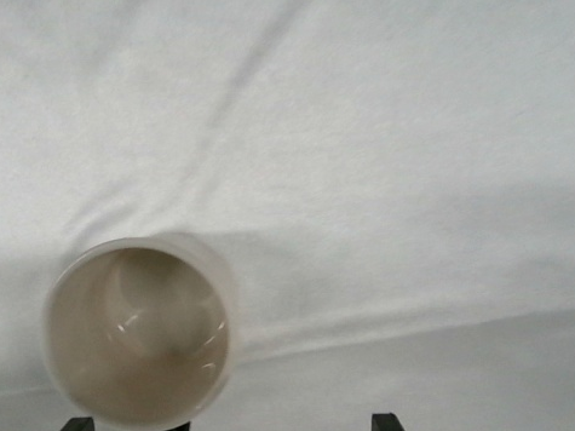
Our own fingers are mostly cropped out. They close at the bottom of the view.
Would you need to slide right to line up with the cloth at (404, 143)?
Yep
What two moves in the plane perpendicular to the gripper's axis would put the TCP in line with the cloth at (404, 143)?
Right 10.0 cm / up 11.2 cm
